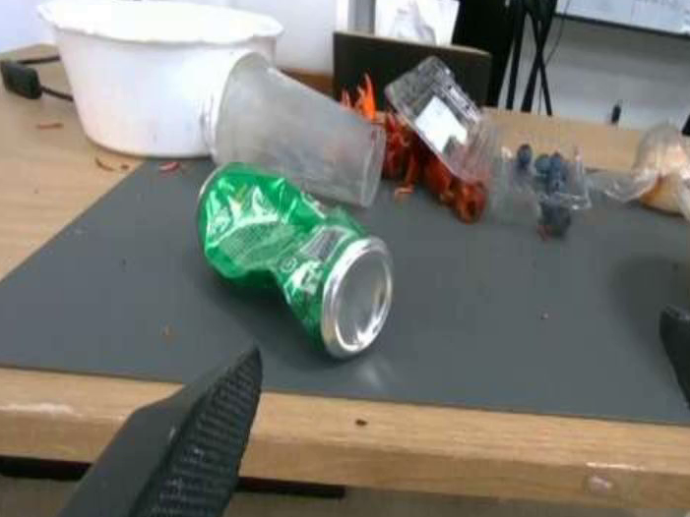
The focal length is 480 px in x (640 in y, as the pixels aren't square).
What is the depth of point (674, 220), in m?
0.52
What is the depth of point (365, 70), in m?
0.68
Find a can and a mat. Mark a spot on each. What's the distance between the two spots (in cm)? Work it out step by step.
Can: at (295, 258), depth ≈ 27.2 cm
Mat: at (497, 325), depth ≈ 32.5 cm
Difference in the image plane ≈ 12.7 cm
Depth difference = 32.5 - 27.2 = 5.3 cm
Distance = √(difference in the image plane² + depth difference²) = √(12.7² + 5.3²) = 13.8 cm
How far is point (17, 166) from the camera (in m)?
0.42
